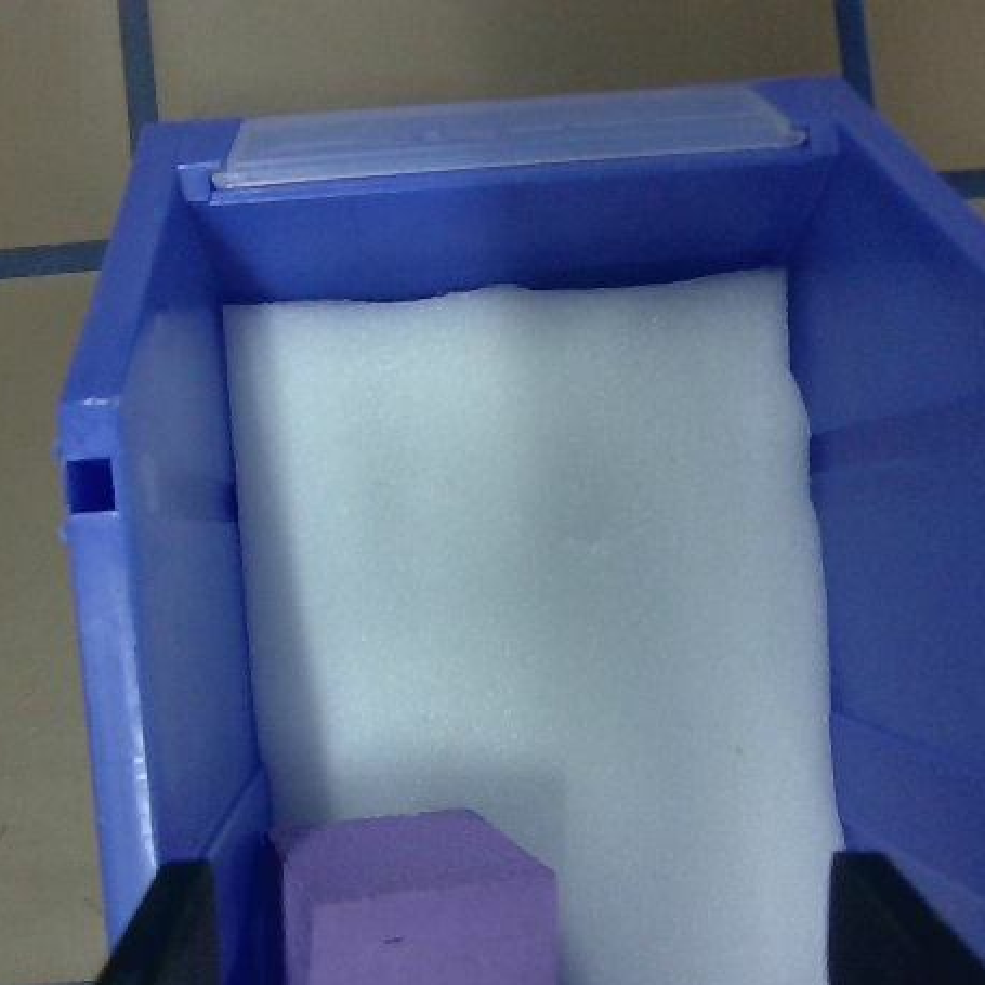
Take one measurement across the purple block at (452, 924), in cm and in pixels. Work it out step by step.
True size: about 6.5 cm
Opposite edges: (283, 928), (556, 923)
Size in pixels = sqrt((556 - 283)^2 + (928 - 923)^2) = 273 px
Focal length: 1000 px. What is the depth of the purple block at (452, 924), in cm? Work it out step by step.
Distance = focal length * true size / size in pixels = 1000 * 6.5 / 273 = 23.8 cm
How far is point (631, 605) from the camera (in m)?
0.301
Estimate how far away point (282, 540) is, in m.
0.297
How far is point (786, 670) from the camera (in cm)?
30.2
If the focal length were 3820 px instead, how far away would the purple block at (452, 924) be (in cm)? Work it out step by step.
Distance = focal length * true size / size in pixels = 3820 * 6.5 / 273 = 91.0 cm
